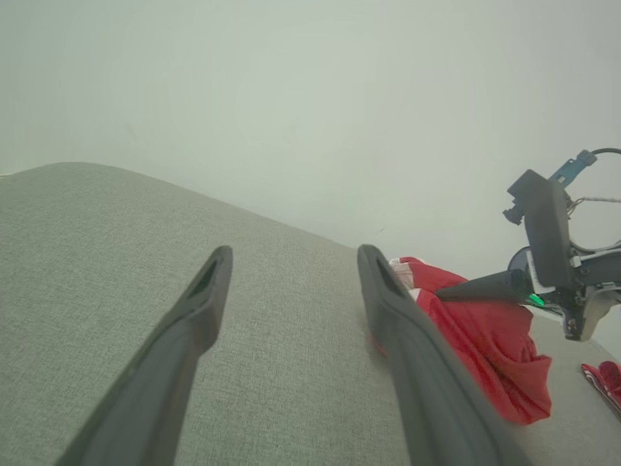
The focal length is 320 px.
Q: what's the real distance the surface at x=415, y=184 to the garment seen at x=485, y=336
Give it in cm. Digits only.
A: 47.2
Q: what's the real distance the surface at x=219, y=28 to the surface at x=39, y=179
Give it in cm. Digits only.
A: 40.3
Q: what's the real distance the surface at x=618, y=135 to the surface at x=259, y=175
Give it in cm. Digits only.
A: 75.2
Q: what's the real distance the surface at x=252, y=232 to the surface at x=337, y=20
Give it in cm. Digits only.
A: 42.5
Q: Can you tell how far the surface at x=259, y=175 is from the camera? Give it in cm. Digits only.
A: 67.7
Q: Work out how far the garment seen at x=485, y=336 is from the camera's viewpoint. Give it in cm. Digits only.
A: 27.3
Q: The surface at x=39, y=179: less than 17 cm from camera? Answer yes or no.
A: no
